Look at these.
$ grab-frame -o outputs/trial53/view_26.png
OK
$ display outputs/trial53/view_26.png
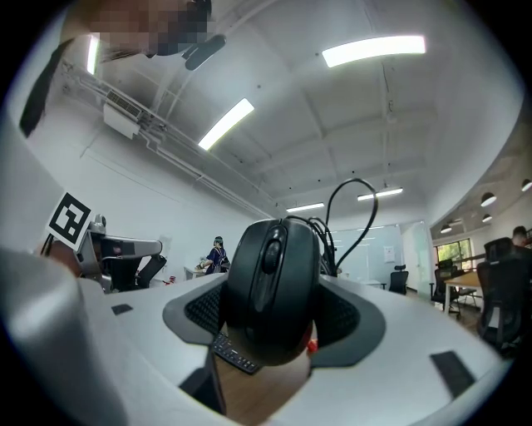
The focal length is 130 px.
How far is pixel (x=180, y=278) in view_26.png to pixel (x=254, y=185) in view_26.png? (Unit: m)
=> 2.80
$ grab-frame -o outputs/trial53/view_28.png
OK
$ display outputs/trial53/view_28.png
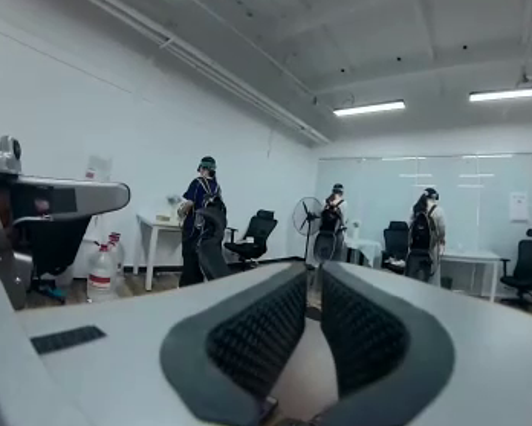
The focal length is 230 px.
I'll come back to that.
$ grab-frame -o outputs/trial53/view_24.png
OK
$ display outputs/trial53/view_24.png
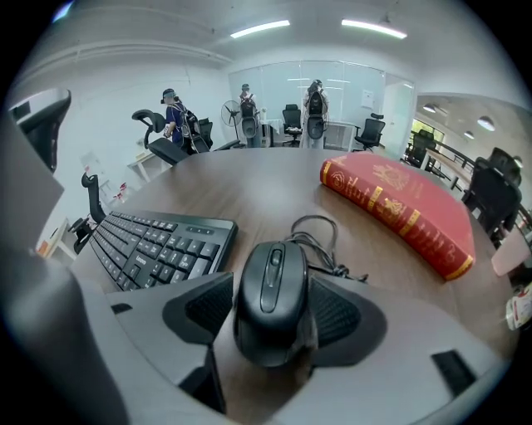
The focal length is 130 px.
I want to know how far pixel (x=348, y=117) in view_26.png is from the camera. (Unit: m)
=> 1.88
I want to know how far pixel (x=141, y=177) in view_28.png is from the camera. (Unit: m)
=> 2.75
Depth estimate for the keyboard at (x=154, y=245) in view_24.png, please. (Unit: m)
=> 0.13
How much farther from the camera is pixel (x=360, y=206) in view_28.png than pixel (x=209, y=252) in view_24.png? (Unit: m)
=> 4.10
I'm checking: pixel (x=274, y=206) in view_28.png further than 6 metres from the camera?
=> no
